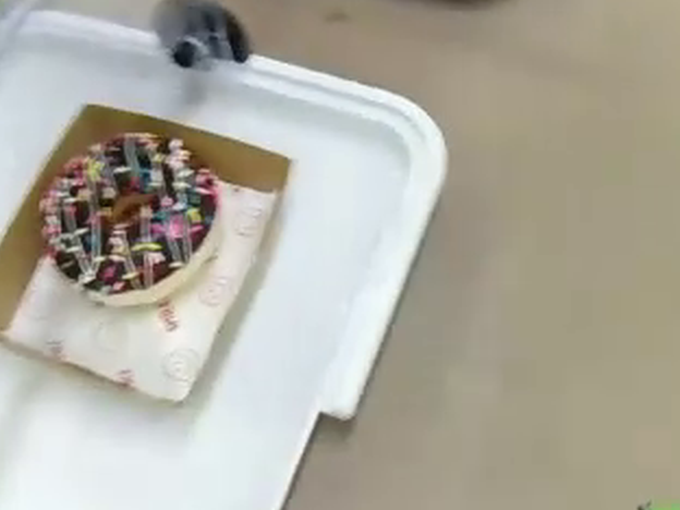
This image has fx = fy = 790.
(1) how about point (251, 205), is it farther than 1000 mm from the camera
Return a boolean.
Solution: False
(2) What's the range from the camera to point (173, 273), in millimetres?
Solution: The distance between the lens and point (173, 273) is 378 mm.
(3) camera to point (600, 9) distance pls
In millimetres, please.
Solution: Point (600, 9) sits 495 mm from the camera.
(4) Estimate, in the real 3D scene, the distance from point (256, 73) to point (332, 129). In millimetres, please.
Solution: Point (332, 129) lies at a distance from point (256, 73) of about 56 mm.
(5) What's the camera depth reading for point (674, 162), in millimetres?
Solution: The range from the camera to point (674, 162) is 440 mm.
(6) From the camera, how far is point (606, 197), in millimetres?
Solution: In this image, the depth of point (606, 197) is roughly 431 mm.
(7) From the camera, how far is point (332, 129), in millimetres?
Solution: The camera is separated from point (332, 129) by 440 mm.
